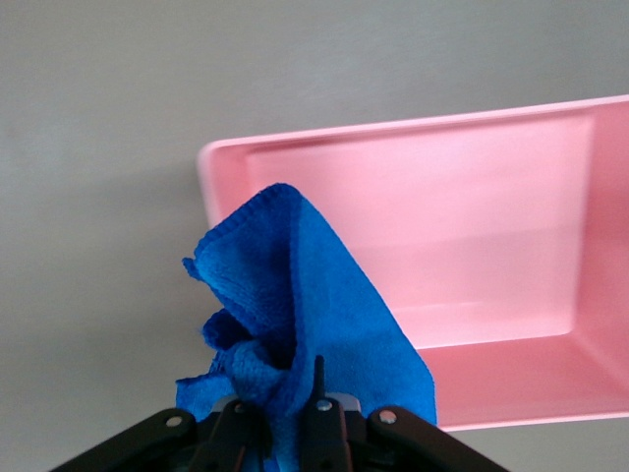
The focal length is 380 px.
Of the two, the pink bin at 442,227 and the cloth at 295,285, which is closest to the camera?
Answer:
The cloth.
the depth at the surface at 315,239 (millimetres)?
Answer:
145 millimetres.
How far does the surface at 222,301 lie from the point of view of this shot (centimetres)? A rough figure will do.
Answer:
14 centimetres.
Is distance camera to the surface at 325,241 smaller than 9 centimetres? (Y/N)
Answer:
N.
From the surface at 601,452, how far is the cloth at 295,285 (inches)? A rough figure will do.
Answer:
20 inches.
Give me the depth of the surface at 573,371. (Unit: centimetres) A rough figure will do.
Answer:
34 centimetres.
